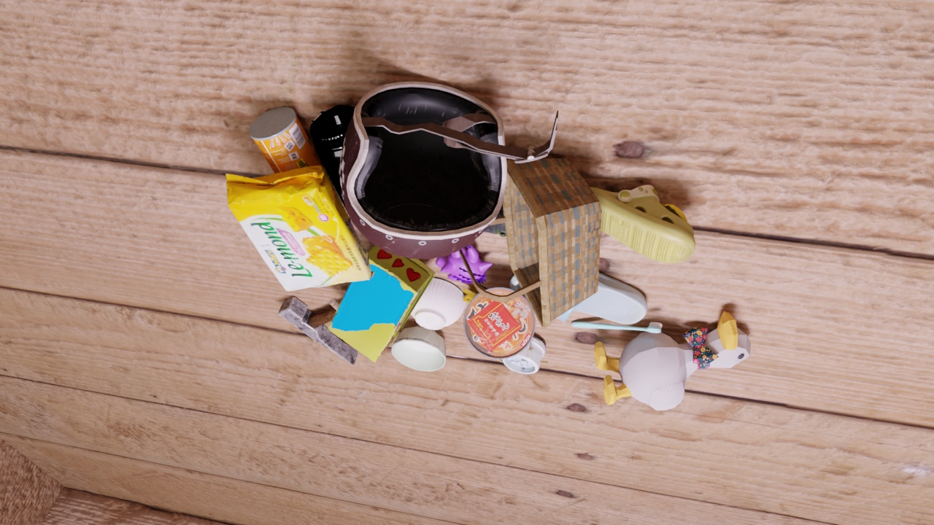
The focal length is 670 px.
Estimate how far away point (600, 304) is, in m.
1.122
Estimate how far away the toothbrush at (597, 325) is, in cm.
122.1
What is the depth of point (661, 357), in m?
1.144
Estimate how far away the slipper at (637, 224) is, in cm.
98.3
